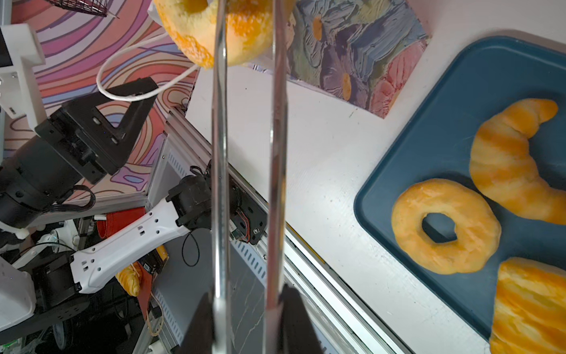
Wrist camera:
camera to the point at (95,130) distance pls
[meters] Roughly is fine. 0.21
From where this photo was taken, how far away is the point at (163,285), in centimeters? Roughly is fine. 76
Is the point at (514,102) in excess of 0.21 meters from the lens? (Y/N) Y
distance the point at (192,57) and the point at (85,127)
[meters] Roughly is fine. 0.15
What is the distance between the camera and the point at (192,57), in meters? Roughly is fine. 0.11
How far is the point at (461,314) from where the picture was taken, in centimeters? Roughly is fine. 37
